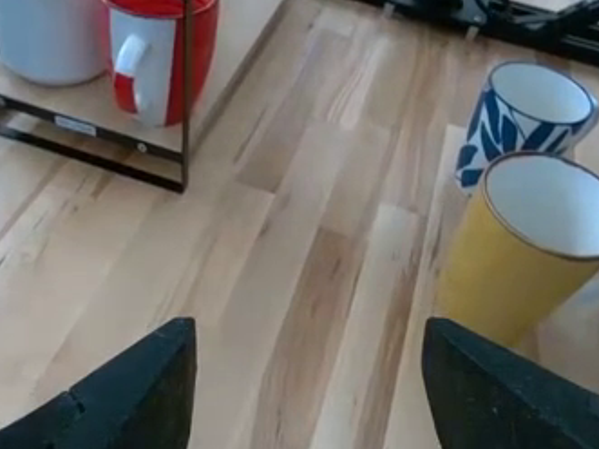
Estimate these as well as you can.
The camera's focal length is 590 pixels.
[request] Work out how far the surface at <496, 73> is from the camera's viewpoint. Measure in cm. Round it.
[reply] 50 centimeters.
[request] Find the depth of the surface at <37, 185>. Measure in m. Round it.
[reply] 0.47 meters.
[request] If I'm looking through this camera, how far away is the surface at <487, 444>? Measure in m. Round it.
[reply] 0.08 meters.
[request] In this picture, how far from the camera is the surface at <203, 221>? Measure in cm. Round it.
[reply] 48 centimeters.
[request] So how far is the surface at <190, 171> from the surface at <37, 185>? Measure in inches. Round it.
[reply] 5 inches.
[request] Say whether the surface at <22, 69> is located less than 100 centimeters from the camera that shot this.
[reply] Yes.
